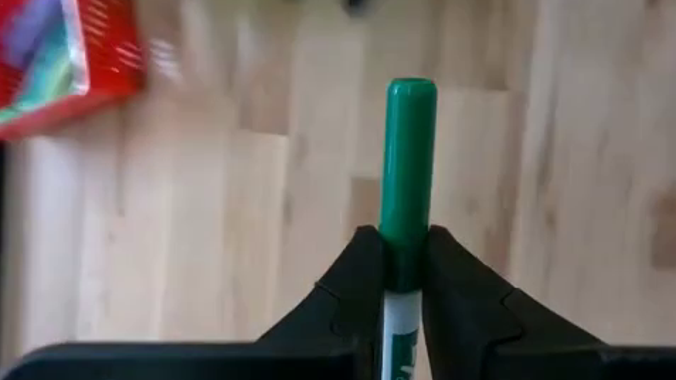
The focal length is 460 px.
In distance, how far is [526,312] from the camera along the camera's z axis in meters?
0.066

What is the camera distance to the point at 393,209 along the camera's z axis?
0.308 feet

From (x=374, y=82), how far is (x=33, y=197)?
30.7 cm

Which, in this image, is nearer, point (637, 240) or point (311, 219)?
point (637, 240)

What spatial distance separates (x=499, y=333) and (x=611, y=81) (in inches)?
6.91

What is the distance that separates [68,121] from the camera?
1.143 ft

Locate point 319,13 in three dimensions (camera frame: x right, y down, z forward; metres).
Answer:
(-0.010, -0.100, 0.257)

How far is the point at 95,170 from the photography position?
348 mm

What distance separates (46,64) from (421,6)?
27.6 centimetres

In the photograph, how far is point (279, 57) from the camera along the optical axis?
27.0cm

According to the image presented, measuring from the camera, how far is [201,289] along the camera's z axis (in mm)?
303

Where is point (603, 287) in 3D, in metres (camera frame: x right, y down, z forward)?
(0.117, 0.043, 0.196)

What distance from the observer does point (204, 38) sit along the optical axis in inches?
11.68

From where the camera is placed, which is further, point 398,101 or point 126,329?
point 126,329

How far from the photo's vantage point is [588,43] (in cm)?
19.4

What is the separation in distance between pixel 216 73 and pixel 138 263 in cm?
14.4

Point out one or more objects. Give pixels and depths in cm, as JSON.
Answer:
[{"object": "white barrel", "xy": [400, 336], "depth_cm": 9.9}, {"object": "green cap", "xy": [408, 155], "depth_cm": 9.0}]
